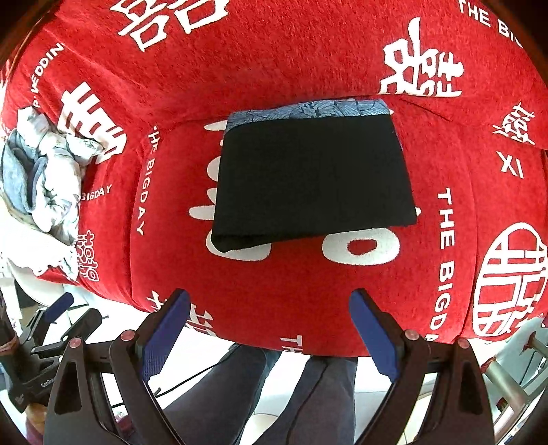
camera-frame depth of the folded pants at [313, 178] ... 25.7 cm
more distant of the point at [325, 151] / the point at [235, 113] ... the point at [235, 113]
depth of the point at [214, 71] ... 27.7 cm
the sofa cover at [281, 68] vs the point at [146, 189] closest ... the sofa cover at [281, 68]
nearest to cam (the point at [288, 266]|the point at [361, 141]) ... the point at [361, 141]
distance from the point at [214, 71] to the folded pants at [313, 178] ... 25.6 cm
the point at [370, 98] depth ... 29.0 cm
